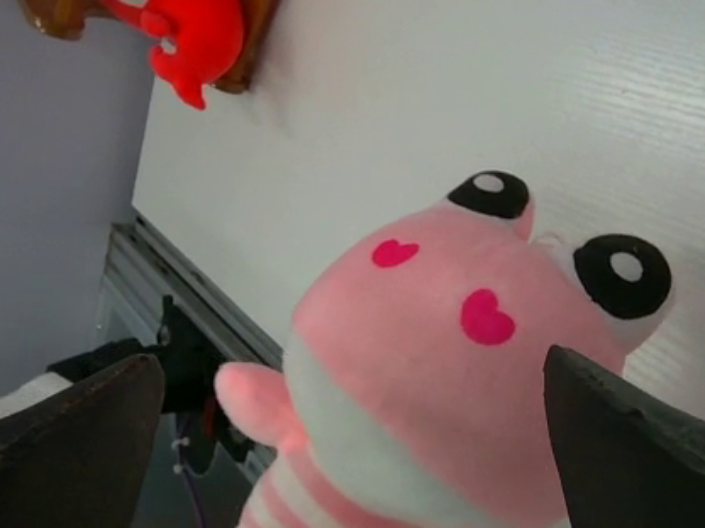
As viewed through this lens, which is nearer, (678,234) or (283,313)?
(678,234)

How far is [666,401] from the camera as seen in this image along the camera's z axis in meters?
0.32

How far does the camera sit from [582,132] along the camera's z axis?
0.36 m

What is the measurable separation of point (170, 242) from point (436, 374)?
2.057 ft

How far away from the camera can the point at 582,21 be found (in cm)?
35.7

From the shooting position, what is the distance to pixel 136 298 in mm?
800

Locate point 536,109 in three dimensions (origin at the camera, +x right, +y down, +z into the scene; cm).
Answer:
(10.5, -8.8, 37.8)

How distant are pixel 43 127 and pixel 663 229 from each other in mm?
669

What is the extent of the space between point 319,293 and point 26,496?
0.12m

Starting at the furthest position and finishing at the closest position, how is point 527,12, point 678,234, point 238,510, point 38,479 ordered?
point 238,510 → point 527,12 → point 678,234 → point 38,479

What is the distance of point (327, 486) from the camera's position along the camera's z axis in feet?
0.68

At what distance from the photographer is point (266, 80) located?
0.59 m

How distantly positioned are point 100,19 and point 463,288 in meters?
0.68

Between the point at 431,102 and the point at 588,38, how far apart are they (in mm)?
116

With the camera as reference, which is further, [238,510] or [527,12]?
[238,510]

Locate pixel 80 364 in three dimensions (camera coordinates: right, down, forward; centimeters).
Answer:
(-22.4, 8.3, 55.6)

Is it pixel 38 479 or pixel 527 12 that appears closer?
pixel 38 479

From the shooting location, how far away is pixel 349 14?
50.5cm

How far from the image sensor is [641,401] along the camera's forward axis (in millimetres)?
105

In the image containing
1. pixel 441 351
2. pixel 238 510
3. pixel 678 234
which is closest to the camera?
pixel 441 351

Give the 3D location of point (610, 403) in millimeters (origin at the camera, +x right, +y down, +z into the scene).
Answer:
(41, 22, 105)

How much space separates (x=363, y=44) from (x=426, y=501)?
1.263 feet

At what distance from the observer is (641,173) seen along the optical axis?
0.33 meters
